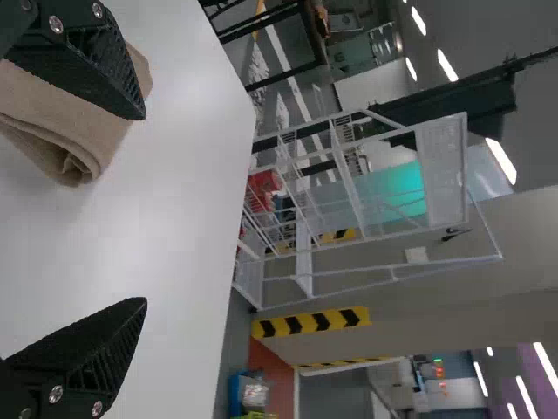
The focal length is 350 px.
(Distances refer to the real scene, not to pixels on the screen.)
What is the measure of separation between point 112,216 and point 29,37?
32.1 cm

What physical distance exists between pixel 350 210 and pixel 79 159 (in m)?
2.268

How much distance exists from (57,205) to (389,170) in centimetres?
263.7

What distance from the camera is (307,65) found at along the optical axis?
6.598 ft

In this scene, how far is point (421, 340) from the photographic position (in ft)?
7.617

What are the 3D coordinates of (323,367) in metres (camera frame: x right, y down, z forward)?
(0.341, 1.341, 2.852)

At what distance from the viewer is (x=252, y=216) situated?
6.212 feet

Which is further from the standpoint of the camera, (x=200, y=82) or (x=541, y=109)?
(x=541, y=109)

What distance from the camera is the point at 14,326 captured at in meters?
0.277

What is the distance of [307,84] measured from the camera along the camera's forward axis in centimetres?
700.0

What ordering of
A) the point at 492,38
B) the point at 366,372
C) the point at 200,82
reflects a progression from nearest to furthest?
the point at 200,82 → the point at 492,38 → the point at 366,372

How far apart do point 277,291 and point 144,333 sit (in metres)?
2.083

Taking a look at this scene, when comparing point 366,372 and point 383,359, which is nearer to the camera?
point 383,359

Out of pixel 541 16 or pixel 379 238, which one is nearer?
pixel 379 238

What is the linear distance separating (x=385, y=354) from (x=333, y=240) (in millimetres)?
943

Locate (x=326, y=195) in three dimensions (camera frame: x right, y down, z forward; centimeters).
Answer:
(34.4, -9.8, 272.6)

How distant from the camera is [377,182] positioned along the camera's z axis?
2.676 metres

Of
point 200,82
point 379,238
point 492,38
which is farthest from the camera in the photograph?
point 492,38

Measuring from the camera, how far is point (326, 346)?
2.443 metres

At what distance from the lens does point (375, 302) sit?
6.975ft

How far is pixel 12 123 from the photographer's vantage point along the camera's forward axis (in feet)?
0.935

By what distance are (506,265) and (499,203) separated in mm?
452

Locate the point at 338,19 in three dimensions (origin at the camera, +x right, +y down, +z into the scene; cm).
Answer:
(34.8, -117.3, 212.7)
